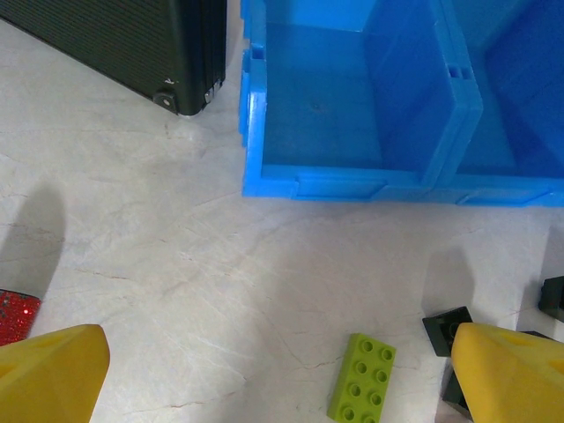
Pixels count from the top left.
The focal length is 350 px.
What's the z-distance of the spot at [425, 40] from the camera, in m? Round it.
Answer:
0.27
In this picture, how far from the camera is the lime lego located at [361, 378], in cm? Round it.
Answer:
25
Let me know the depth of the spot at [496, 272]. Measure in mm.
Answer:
320
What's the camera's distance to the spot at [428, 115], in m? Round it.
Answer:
0.27
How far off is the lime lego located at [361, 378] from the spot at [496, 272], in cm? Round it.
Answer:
17
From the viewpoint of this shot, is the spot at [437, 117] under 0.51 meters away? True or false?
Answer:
true
